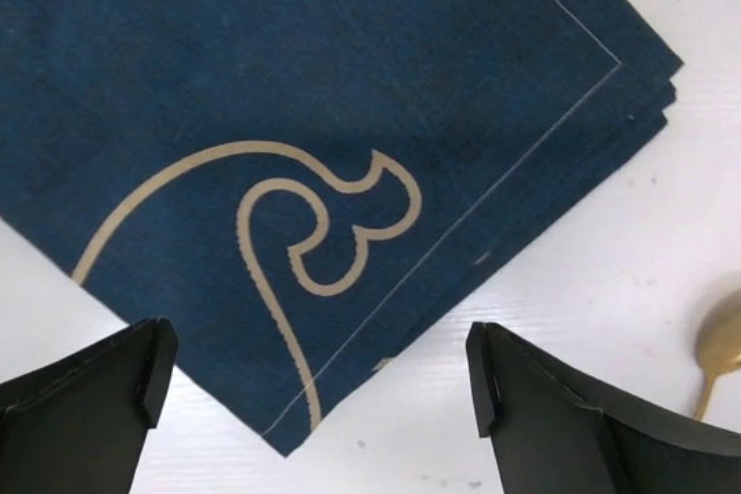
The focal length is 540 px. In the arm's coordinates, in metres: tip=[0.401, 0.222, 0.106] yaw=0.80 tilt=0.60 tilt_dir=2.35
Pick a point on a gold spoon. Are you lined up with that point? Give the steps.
Gold spoon: at (734, 334)
Where the gripper would land if lowered straight down: (324, 255)
Error right in the image ≈ 0.188 m
Error up in the image ≈ -0.037 m
Image right, in the arm's axes = (cos(yaw), sin(yaw)) = (cos(0.80), sin(0.80)) = (0.697, 0.717)
Image up, in the arm's axes = (-sin(yaw), cos(yaw)) = (-0.717, 0.697)
Move = error right × image right + error up × image up = 0.188 × (0.697, 0.717) + (-0.037) × (-0.717, 0.697) = (0.158, 0.109) m
Target = tip + move = (0.401, 0.222) + (0.158, 0.109) = (0.559, 0.331) m
Length of the move = √(0.158² + 0.109²) = 0.192 m
Lined up (within 0.02 m)? 0.192 ≥ 0.02, so no
